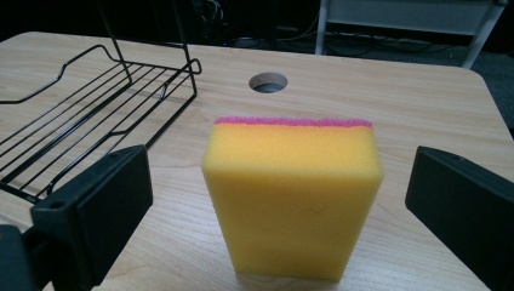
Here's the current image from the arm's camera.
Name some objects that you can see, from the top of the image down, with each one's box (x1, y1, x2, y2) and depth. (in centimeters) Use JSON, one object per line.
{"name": "black wire rack", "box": [0, 2, 201, 204], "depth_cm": 32.9}
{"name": "yellow sponge", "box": [202, 116, 383, 280], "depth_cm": 10.8}

